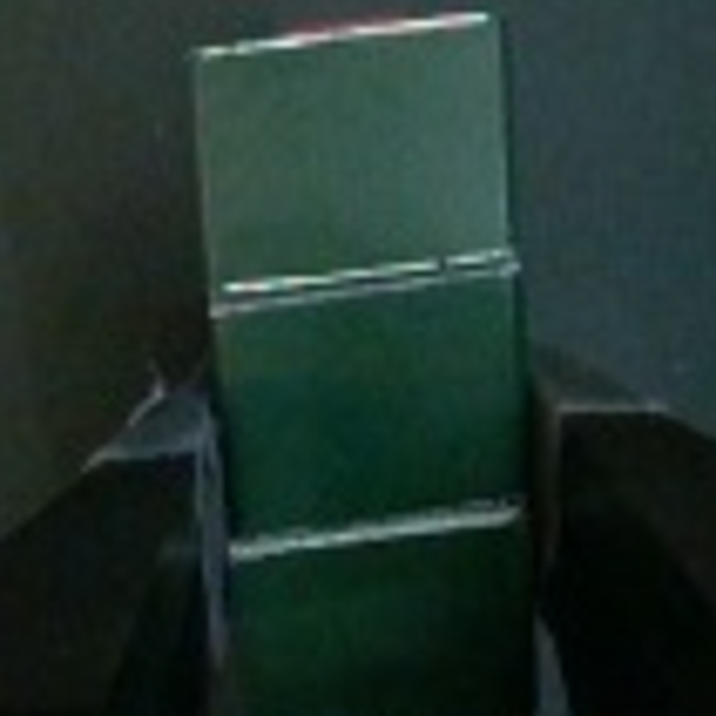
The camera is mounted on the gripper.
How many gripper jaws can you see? Two jaws.
how far between the spot located at (354, 165) and point (64, 273)
No need to be exact. 11 cm
Point (273, 597) is how far from the camera? No need to be exact. 11 cm
Estimate the camera's range to the spot located at (354, 165). No need to be exact. 11 cm
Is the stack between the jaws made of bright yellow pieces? No, the pieces between the jaws are green.
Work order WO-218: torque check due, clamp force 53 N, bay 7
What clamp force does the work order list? The work order lists a clamp force of 53 N.
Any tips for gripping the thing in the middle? Close the jaws evenly on its left and right sides with gentle force so the sections don't shift.
